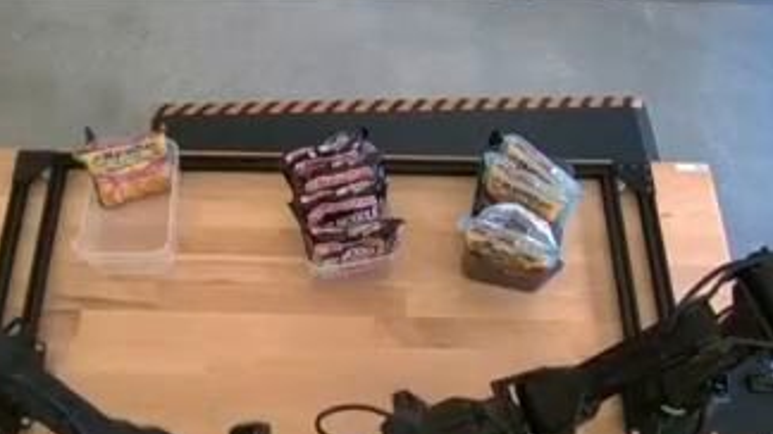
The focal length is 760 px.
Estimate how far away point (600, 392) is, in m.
0.761
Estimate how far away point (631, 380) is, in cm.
73.6
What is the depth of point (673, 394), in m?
0.921
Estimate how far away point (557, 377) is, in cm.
79.6
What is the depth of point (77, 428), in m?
0.700
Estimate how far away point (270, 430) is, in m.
0.878
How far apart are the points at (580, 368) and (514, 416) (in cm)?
8.6
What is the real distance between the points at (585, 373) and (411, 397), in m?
0.231
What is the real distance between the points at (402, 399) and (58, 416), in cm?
41.8
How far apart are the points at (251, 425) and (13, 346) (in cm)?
30.0
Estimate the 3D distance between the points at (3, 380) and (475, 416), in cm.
45.1
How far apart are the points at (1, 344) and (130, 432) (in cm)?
14.6
